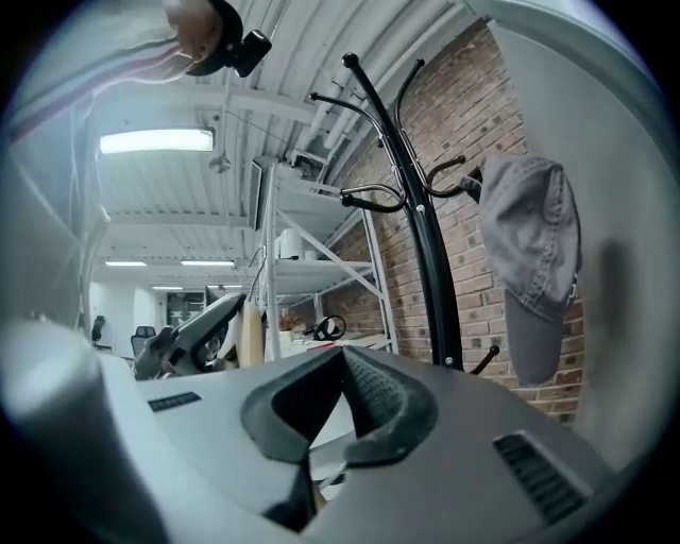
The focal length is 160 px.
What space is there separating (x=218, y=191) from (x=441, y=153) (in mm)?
2519

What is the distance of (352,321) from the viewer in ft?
4.254

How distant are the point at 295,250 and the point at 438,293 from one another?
0.781 meters

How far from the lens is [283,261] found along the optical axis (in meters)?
0.679

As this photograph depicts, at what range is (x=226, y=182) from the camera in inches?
66.13

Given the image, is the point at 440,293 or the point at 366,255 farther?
the point at 366,255

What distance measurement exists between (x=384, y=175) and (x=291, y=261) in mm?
829

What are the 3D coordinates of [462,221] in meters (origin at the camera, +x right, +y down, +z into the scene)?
(0.511, -0.201, 0.571)

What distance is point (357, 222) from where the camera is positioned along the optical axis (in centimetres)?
123.8

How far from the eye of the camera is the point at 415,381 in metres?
0.061

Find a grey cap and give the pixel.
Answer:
(530, 266)

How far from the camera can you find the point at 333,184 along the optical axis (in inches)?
62.80

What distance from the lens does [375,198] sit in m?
1.054

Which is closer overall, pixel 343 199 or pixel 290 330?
pixel 343 199

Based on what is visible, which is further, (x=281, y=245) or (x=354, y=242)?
(x=354, y=242)

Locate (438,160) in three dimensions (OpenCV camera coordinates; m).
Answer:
(0.476, -0.531, 0.634)

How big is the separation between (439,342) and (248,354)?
26.2 centimetres

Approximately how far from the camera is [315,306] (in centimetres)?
178.5
